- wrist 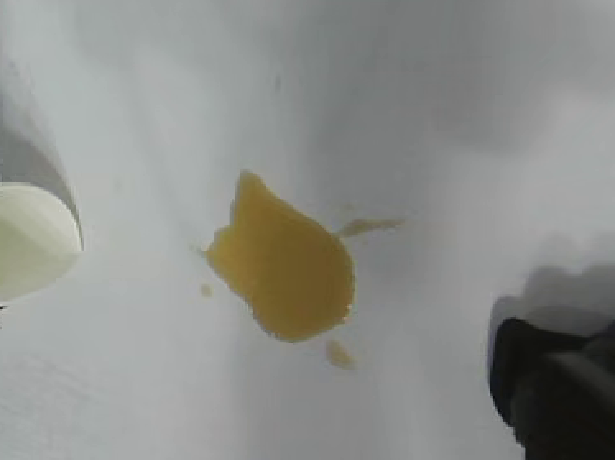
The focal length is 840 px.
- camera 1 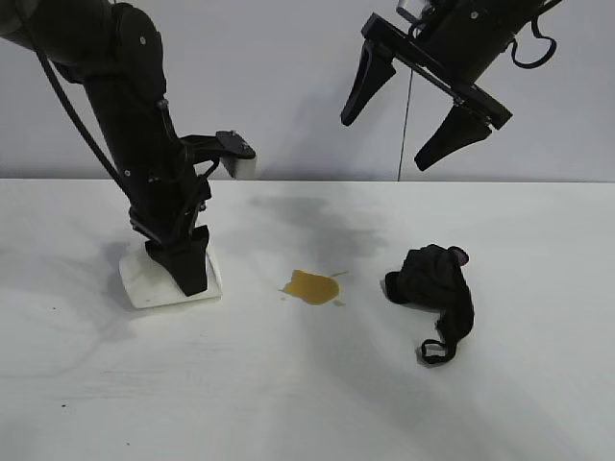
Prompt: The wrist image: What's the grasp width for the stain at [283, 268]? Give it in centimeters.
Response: About 5.2 cm.

